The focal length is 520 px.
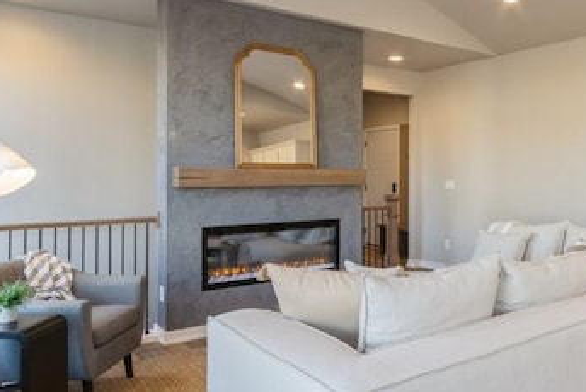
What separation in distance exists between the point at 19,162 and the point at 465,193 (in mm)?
5047

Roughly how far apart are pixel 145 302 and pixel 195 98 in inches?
64.8

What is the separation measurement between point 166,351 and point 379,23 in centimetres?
351

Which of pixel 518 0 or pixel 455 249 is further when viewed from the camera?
pixel 455 249

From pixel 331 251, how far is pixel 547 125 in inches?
111

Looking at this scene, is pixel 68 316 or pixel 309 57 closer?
pixel 68 316

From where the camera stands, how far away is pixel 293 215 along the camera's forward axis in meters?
4.98

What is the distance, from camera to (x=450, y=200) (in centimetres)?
680

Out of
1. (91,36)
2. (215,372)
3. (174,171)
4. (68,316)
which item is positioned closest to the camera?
(215,372)

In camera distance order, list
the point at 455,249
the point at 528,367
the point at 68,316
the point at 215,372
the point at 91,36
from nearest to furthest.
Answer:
1. the point at 528,367
2. the point at 215,372
3. the point at 68,316
4. the point at 91,36
5. the point at 455,249

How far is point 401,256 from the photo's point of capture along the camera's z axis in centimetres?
806

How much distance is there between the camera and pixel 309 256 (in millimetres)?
5137

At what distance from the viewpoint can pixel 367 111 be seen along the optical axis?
9253mm

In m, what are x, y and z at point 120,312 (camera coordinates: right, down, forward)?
(-1.05, 0.73, 3.58)

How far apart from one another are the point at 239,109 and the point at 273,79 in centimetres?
47

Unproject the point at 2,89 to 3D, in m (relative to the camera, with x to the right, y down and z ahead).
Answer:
(-2.43, -0.93, 4.99)

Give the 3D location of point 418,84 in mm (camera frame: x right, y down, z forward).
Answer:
(1799, -1598, 7145)

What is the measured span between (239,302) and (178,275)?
2.04 feet

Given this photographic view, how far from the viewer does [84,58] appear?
526 cm

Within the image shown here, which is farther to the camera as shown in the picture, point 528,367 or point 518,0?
point 518,0

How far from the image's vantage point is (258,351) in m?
1.91

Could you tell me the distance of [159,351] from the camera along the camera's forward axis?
427 cm

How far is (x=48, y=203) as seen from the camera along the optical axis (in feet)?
17.0
